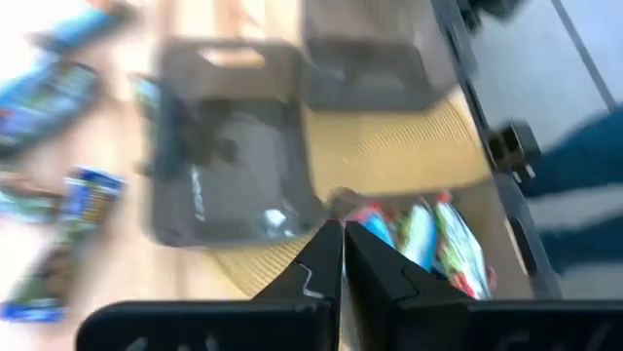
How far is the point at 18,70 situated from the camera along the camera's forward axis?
341 mm

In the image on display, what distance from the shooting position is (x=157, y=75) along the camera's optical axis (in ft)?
0.983

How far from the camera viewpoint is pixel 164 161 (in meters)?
0.320

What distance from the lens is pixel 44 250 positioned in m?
0.285

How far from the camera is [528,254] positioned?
0.973 feet

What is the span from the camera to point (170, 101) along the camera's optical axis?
0.336m

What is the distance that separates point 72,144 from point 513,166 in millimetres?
494

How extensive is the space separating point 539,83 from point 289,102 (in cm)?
185.0

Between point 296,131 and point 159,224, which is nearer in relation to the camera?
point 159,224

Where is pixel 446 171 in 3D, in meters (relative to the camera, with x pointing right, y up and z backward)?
(0.163, 0.009, -0.390)

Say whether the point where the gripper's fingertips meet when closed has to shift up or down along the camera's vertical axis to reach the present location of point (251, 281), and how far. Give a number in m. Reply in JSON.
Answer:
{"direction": "down", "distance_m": 0.080}

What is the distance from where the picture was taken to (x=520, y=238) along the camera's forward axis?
303 millimetres

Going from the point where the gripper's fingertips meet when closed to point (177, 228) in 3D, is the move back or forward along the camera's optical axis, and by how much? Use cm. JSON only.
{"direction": "forward", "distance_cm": 15.0}

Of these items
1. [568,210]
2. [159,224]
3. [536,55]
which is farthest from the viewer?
[536,55]

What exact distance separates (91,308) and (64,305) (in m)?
0.020

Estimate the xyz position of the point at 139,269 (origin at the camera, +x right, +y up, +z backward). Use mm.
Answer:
(-164, -85, -293)

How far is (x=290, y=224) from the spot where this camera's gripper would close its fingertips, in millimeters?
221

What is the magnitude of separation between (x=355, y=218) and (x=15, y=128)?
33.4 centimetres

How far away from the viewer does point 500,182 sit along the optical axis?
1.019ft

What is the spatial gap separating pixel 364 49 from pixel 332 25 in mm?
53

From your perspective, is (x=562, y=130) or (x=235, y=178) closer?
(x=235, y=178)

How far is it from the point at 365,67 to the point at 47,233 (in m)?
0.396

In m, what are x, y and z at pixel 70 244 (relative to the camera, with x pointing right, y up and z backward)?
(-0.212, -0.057, -0.272)

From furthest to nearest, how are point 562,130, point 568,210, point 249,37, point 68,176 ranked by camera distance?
point 562,130, point 568,210, point 249,37, point 68,176

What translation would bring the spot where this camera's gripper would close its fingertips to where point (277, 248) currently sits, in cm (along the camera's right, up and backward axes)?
(-4.7, -5.1, -21.1)

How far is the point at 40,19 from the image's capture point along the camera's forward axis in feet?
1.209

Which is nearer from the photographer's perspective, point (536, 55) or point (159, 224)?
point (159, 224)
